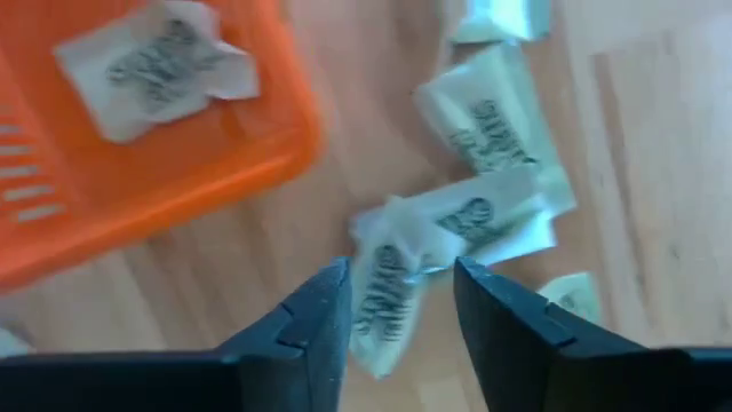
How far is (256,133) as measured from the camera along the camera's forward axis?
0.398 ft

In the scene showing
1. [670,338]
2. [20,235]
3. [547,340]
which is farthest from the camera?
[670,338]

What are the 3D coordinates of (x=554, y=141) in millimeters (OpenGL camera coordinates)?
(61, 22, -124)

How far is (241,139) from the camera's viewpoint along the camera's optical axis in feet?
0.40

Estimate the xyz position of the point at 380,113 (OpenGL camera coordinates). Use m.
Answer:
(0.003, 0.031, -0.125)

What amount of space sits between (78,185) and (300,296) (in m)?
0.10

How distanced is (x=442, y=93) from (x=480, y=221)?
0.140 feet

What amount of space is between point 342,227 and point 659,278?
0.11 metres

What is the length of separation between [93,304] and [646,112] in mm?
209

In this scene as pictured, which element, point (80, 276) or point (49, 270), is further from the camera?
point (80, 276)

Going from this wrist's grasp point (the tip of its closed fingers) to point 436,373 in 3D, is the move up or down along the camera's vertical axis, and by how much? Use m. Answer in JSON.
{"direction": "down", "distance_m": 0.045}

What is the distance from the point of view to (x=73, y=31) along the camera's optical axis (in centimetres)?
12.1

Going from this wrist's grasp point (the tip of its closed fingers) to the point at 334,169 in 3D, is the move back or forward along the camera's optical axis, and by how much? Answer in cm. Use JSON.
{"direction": "forward", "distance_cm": 1.9}

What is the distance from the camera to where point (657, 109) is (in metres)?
0.12

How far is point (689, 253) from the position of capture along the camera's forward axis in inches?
5.09

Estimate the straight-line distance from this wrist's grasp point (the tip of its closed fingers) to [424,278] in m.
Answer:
0.02

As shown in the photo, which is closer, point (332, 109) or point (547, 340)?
point (547, 340)

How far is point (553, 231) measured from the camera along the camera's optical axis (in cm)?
12.9

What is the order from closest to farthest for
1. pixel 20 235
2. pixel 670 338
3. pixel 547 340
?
pixel 547 340, pixel 20 235, pixel 670 338

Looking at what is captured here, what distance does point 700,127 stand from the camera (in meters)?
0.12

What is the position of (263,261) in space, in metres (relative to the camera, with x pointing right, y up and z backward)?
(-0.039, -0.020, -0.135)

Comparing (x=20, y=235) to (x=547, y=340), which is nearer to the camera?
(x=547, y=340)

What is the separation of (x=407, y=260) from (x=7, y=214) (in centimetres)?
12.4

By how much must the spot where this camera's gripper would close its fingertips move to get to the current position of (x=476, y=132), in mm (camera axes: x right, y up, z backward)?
(23, 42, -8)

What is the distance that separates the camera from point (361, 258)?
126mm

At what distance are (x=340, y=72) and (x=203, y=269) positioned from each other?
0.09m

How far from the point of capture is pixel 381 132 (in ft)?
0.41
